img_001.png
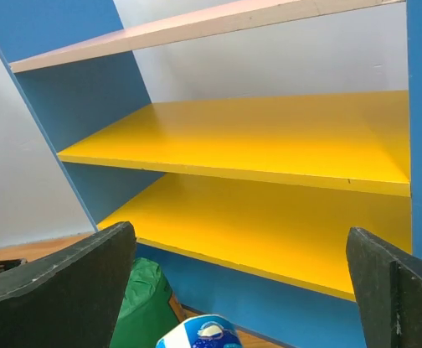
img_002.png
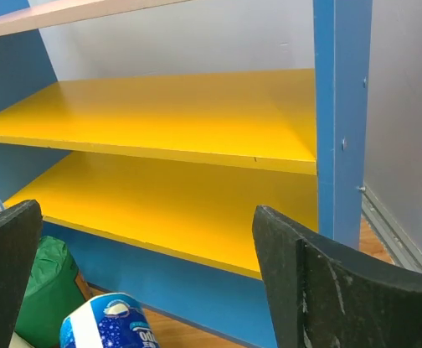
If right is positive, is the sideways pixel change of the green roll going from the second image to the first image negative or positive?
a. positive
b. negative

a

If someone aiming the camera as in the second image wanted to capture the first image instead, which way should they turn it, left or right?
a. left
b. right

a

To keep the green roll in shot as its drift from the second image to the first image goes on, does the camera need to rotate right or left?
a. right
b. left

a

